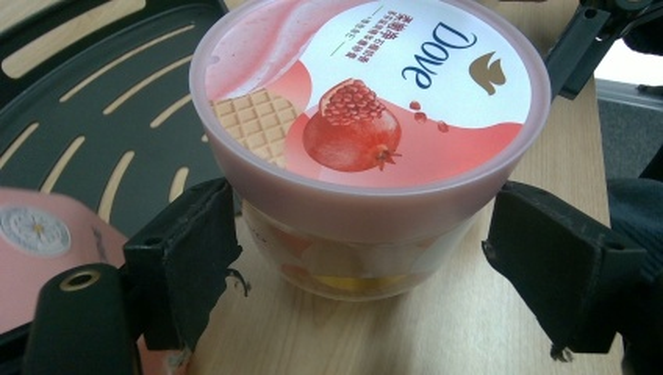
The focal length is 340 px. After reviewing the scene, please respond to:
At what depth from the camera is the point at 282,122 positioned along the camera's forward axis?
7.4cm

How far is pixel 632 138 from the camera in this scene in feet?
3.163

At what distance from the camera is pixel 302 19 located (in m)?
0.091

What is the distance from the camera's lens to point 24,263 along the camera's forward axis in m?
0.082

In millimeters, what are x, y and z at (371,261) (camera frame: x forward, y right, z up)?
(83, 10, -18)

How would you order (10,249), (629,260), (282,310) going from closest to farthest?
(629,260), (10,249), (282,310)

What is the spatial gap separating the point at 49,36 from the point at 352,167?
296 mm

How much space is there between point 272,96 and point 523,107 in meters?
0.056

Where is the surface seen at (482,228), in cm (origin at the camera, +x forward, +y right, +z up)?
(17.4, 7.7, -2.1)

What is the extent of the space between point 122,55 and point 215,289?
0.266 m

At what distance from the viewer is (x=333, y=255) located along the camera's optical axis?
3.23 inches

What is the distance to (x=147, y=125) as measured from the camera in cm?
22.4

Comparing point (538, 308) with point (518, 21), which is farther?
point (518, 21)

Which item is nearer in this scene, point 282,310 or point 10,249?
point 10,249

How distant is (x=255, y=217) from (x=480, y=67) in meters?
0.067

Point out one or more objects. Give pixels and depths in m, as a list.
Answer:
- pink tub [368, 147]: 0.070 m

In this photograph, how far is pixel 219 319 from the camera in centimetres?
15.6

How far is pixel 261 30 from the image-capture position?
0.089 m
